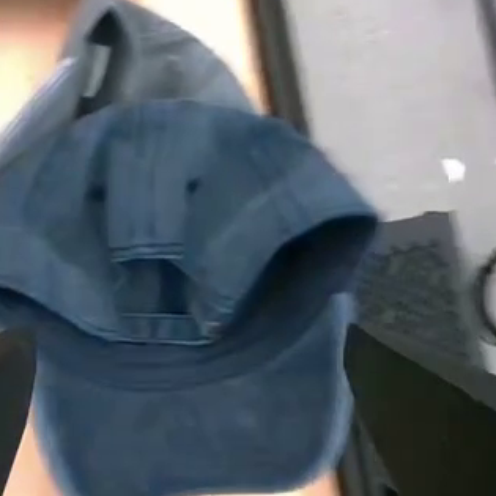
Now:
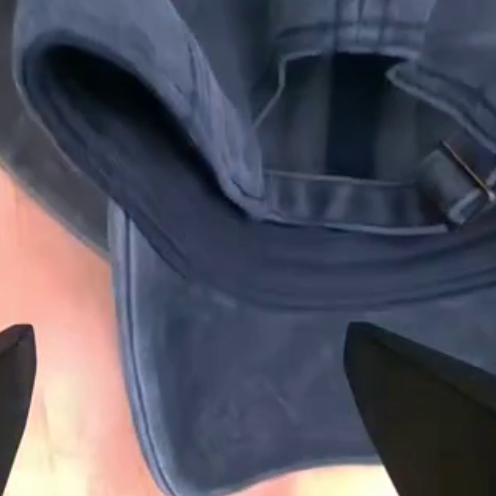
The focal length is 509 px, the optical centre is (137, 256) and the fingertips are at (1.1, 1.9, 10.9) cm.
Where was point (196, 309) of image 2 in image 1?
[76, 393]
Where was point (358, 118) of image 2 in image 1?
[176, 282]
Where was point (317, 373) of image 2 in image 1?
[166, 430]
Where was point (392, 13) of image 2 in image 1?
[156, 241]
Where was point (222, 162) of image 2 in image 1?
[76, 318]
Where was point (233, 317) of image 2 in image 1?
[105, 397]
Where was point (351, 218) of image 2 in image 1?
[172, 336]
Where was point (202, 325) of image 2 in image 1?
[83, 403]
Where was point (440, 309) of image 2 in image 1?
[225, 386]
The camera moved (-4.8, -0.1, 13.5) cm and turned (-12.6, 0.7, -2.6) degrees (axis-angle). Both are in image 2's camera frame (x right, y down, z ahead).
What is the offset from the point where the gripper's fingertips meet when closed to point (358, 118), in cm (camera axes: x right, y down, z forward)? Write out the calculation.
Same point in image 1: (176, 282)
Lens distortion: small
Corrected for the turn = (176, 282) rotated by (12.6, -0.7, 2.6) degrees = (172, 171)
Shift in x = 172 - 358 = -186 px
Pixels from centre = 172 - 137 = 35 px
Depth = (focal length * move right - pixels from centre * move ahead) / shift = (509 * (-4.8) - 35 * 13.5) / (-186) = (-2443.2 - 472.5) / (-186) = -2915.7 / (-186) = 15.7 cm
Right of the camera = (x - centre x) * depth / focal length = (358 - 137) * 15.7 / 509 = 6.8 cm
Down from the camera = (y - centre y) * depth / focal length = (118 - 256) * 15.7 / 509 = -4.3 cm
From the fingertips = (right, down, depth) - fingertips = (6.8, -4.3, 15.7) - (1.1, 1.9, 10.9) = (5.7, -6.2, 4.8) cm
If I closed now, would that point be between the fingertips? no
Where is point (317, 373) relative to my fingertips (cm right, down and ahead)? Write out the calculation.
Same point in image 1: (166, 430)
Lens distortion: small
Corrected for the turn = (166, 430) rotated by (12.6, -0.7, 2.6) degrees = (153, 313)
Shift in x = 153 - 317 = -164 px
Pixels from centre = 153 - 137 = 16 px
Depth = (focal length * move right - pixels from centre * move ahead) / shift = (509 * (-4.8) - 16 * 13.5) / (-164) = (-2443.2 - 216) / (-164) = -2659.2 / (-164) = 16.2 cm
Right of the camera = (x - centre x) * depth / focal length = (317 - 137) * 16.2 / 509 = 5.7 cm
Down from the camera = (y - centre y) * depth / focal length = (373 - 256) * 16.2 / 509 = 3.7 cm
From the fingertips = (right, down, depth) - fingertips = (5.7, 3.7, 16.2) - (1.1, 1.9, 10.9) = (4.6, 1.8, 5.3) cm
If I closed now, would that point be between the fingertips? no
